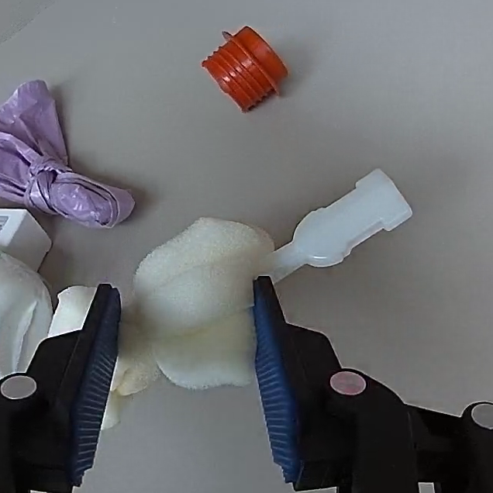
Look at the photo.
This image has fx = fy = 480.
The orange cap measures 1.3 inches across.
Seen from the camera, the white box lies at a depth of 8.4 inches.
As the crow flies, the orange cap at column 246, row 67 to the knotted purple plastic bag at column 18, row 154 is 5.7 inches.
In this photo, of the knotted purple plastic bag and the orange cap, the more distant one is the knotted purple plastic bag.
